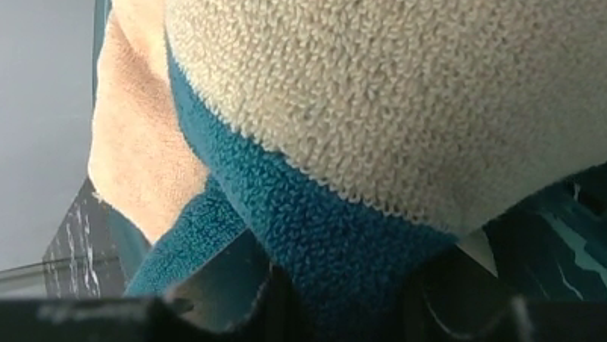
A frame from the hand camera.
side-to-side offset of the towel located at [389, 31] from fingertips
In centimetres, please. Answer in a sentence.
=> The lateral shift required before the jaws line up with the towel located at [389, 31] is 0.7 cm right.
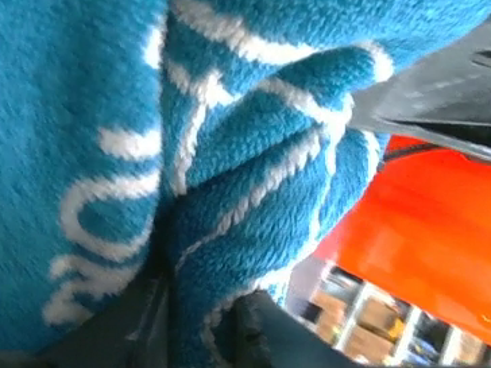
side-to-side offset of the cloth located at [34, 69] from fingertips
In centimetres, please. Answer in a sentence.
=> The lateral shift required before the jaws line up with the cloth is 3.0 cm left.
